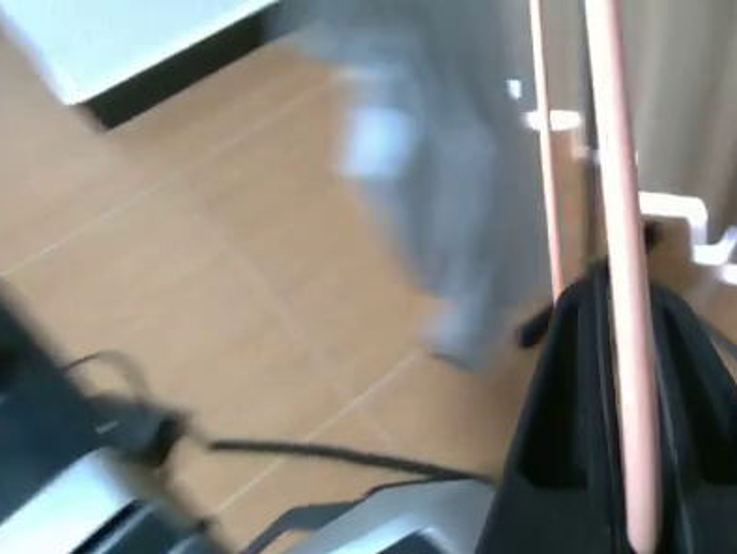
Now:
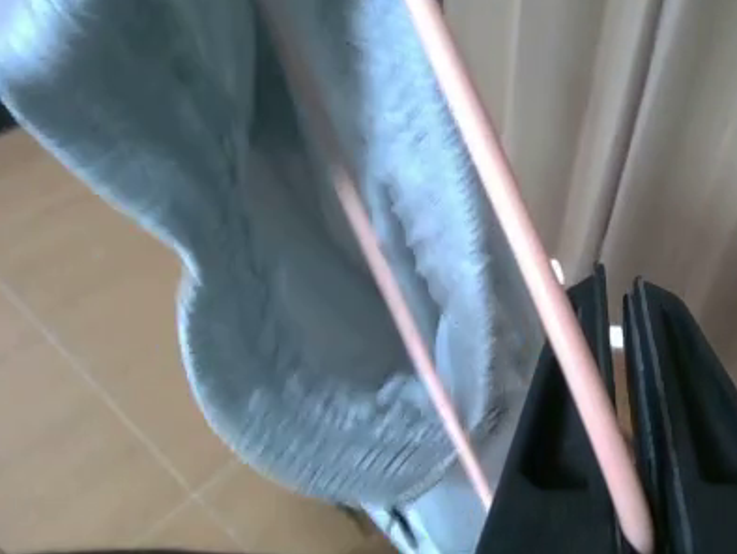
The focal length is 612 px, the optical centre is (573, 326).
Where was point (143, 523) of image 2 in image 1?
[314, 422]
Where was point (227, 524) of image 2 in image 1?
[383, 430]
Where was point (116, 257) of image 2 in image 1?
[292, 187]
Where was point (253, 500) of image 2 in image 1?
[406, 410]
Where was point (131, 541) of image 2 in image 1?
[305, 437]
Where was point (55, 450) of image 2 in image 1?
[244, 354]
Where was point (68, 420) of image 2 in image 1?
[254, 329]
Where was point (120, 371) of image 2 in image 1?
[295, 288]
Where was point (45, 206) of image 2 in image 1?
[235, 143]
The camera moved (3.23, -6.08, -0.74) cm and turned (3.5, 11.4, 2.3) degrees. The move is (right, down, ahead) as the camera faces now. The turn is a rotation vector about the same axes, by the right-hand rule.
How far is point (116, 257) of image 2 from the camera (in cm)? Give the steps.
Match in image 1: (292, 187)
Lens distortion: small
Corrected for the turn = (292, 187) rotated by (-3.5, -11.4, -2.3) degrees = (127, 226)
Shift in y = 226 - 257 = -31 px
Pixels from centre = 226 - 326 = -100 px
Depth = (focal length * move down - pixels from centre * move ahead) / shift = (612 * (-6.08) - (-100) * (-0.74)) / (-31) = (-3720.96 - 74) / (-31) = -3794.96 / (-31) = 122.4 cm
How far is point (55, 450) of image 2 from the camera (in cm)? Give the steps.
Match in image 1: (244, 354)
Lens distortion: too large to triangulate
Depth ~ 105.5 cm
